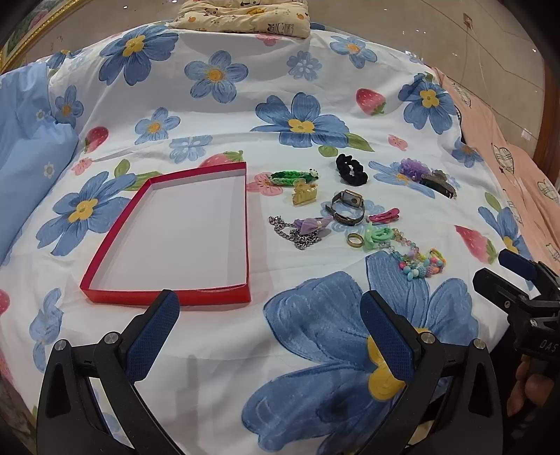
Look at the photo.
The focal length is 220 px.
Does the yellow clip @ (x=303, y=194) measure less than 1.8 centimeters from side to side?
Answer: No
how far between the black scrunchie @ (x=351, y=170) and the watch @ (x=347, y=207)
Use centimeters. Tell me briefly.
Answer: Estimated: 11.2 centimeters.
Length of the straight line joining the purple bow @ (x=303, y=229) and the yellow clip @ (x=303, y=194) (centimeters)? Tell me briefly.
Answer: Straight line: 8.1 centimeters.
